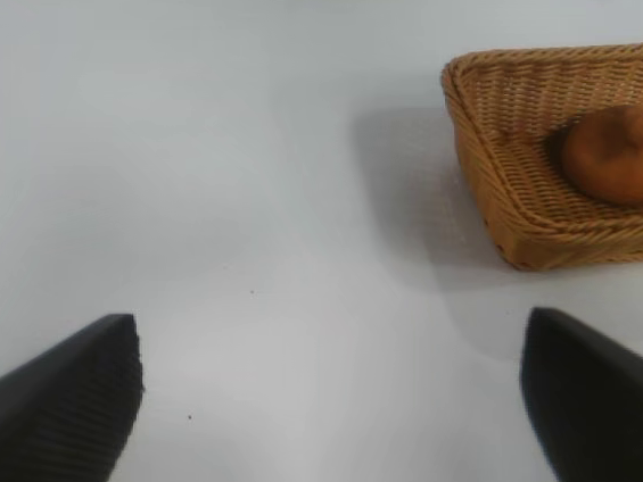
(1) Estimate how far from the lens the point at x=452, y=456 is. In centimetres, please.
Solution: The camera is 36.0cm from the point at x=452, y=456.
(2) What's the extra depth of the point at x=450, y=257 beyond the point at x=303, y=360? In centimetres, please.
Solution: By about 6.0cm.
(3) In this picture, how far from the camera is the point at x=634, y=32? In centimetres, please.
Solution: 66.3cm from the camera.
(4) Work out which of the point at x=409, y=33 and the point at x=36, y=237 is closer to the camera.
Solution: It's the point at x=36, y=237.
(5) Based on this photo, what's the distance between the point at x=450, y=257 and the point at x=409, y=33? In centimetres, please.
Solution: Close to 30.4cm.
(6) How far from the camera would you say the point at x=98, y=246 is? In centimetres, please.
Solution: Estimated at 44.9cm.
